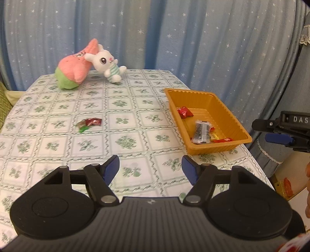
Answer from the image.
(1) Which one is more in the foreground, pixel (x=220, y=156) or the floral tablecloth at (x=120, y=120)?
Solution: Pixel (x=220, y=156).
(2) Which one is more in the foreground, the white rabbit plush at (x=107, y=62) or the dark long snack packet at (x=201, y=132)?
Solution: The dark long snack packet.
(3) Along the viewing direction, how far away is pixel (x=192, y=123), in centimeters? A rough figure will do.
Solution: 47 cm.
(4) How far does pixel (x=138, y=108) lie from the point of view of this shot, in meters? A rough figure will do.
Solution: 0.48 m.
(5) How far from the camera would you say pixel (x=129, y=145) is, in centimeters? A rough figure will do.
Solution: 36 cm.
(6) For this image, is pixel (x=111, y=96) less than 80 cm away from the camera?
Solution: Yes.
